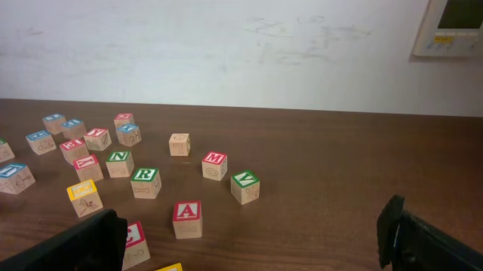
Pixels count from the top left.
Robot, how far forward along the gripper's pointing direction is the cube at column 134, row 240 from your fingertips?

10.9 cm from the fingertips.

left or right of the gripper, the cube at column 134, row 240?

Left, no doubt.

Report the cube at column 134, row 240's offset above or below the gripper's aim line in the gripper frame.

13.1 cm down in the wrist view.

